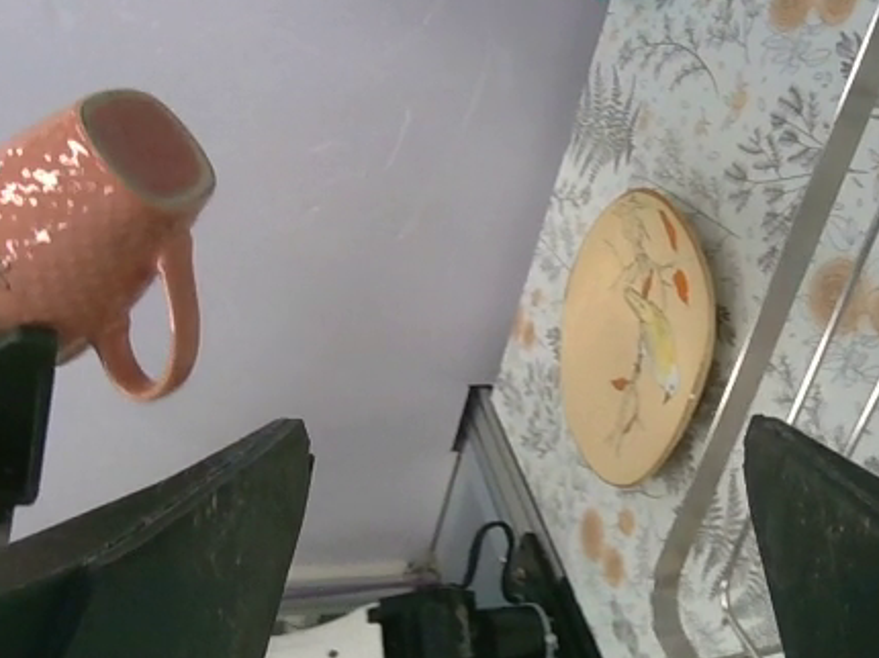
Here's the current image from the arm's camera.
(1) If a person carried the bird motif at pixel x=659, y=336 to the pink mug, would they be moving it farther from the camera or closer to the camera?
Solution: closer
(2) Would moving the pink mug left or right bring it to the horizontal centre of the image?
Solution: right
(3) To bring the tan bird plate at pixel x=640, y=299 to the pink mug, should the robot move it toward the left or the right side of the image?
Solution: left
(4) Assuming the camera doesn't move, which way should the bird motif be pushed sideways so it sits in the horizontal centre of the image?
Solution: left
